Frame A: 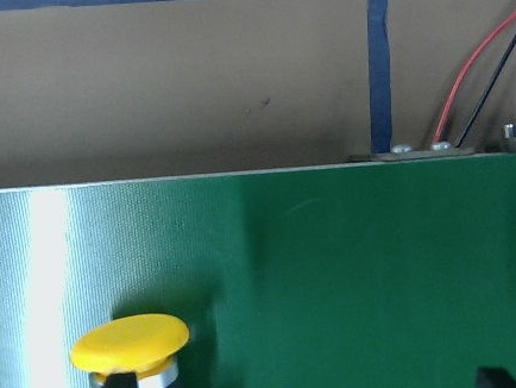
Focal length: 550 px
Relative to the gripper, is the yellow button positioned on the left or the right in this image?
left
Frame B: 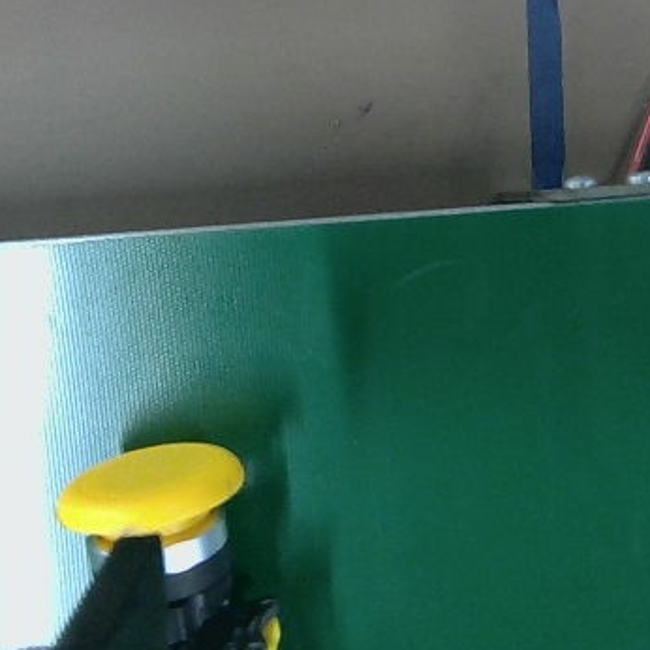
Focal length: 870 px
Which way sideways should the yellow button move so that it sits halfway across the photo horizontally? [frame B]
right
